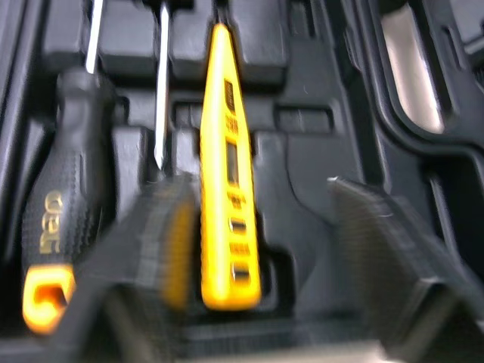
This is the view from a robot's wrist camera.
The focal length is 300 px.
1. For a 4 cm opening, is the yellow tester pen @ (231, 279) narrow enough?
yes
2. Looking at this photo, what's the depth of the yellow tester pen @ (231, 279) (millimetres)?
94 mm
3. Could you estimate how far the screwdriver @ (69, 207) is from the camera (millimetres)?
91 mm
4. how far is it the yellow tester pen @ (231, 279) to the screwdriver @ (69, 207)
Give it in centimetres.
5.5 cm
